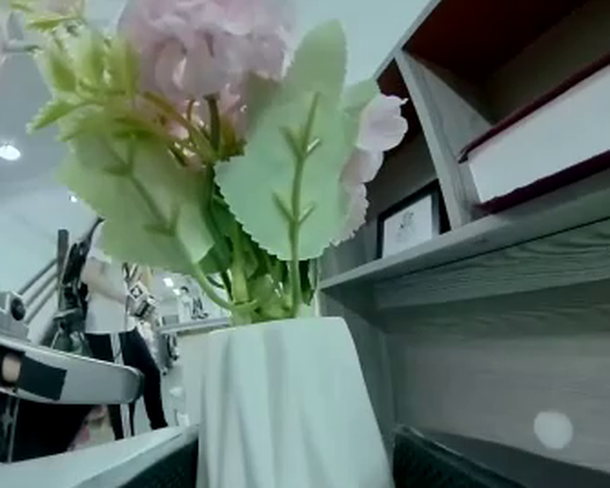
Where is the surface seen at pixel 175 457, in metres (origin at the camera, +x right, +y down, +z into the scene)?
(-0.036, 0.056, 0.056)

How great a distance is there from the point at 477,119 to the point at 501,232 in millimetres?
157

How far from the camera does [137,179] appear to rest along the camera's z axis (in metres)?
0.07

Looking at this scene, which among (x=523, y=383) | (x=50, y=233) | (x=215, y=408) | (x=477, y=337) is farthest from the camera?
(x=50, y=233)

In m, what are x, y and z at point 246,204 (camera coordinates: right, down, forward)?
(-0.016, -0.011, 0.078)

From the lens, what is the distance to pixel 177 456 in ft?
0.19

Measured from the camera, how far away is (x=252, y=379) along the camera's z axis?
0.200 ft

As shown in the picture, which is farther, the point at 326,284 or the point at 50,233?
the point at 50,233

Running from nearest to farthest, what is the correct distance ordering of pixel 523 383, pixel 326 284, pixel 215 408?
pixel 215 408 < pixel 523 383 < pixel 326 284

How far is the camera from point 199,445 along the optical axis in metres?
0.06

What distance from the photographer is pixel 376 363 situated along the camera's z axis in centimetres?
47.2

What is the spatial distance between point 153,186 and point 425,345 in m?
0.45

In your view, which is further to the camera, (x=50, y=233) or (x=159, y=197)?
(x=50, y=233)

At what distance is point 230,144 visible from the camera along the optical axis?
0.08 metres

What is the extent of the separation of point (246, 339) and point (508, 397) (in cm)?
37.2

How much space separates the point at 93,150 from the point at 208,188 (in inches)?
1.41

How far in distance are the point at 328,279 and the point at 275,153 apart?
1.306 ft

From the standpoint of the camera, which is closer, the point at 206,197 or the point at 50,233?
the point at 206,197

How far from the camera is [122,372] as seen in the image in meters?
0.14

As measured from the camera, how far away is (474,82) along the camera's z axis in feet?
1.00

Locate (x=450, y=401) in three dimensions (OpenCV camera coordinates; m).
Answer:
(0.226, 0.231, 0.344)

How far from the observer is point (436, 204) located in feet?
1.24

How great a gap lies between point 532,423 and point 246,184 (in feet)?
1.28
